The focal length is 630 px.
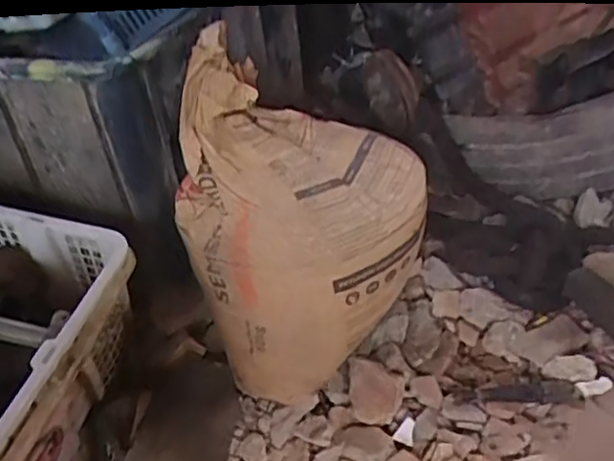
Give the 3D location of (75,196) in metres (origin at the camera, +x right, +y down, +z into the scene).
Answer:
(-0.305, -0.045, 0.827)

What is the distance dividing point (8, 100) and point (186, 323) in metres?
0.356

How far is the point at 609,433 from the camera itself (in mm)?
276

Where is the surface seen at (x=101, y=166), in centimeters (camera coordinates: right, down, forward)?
(-25.2, -7.8, 77.0)

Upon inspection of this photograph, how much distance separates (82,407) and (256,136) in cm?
39.9

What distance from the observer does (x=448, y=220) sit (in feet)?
3.116

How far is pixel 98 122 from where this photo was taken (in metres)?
0.725

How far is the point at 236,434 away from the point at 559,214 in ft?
1.806

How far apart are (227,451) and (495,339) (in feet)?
1.186

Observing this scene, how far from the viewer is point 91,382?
708mm

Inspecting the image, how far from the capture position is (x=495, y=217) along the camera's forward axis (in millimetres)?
907

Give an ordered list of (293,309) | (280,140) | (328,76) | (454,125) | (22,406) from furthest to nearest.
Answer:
1. (328,76)
2. (454,125)
3. (280,140)
4. (293,309)
5. (22,406)

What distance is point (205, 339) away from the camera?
87.5 cm

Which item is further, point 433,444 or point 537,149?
point 537,149

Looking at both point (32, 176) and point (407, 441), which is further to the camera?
point (32, 176)

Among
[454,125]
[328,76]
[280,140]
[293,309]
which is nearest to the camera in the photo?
[293,309]

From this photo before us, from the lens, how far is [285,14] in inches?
43.54

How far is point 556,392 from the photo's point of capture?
2.406ft

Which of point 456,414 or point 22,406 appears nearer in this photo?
point 22,406

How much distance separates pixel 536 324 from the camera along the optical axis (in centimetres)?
80.5

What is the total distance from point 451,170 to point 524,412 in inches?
15.24

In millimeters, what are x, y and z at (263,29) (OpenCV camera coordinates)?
(-70, -322, 1005)

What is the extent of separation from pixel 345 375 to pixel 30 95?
515mm
